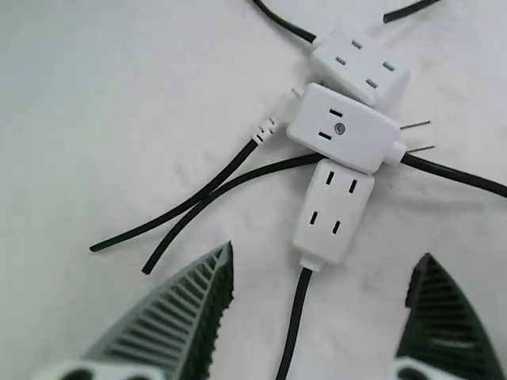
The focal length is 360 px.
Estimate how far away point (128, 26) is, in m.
0.250
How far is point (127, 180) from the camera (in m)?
0.230
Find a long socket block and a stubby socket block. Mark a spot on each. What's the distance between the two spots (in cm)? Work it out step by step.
Long socket block: at (333, 208), depth: about 17.6 cm
Stubby socket block: at (361, 66), depth: about 18.3 cm
Gap in the image plane: about 7.4 cm
Depth gap = 18.3 - 17.6 = 0.7 cm
Distance = sqrt(gap in the image plane^2 + depth gap^2) = sqrt(7.4^2 + 0.7^2) = 7.4 cm
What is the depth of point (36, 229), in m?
0.241
